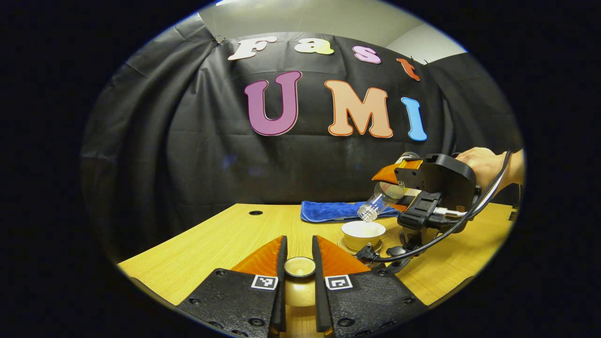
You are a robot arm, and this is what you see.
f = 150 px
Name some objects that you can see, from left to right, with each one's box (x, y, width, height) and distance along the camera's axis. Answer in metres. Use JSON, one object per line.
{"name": "purple letter", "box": [245, 71, 57, 65], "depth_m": 0.591}
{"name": "blue towel", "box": [300, 201, 100, 22], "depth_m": 0.440}
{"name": "orange letter", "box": [325, 80, 68, 58], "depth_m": 0.554}
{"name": "white bowl", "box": [341, 221, 45, 30], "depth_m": 0.224}
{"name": "blue letter", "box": [401, 97, 26, 44], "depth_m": 0.585}

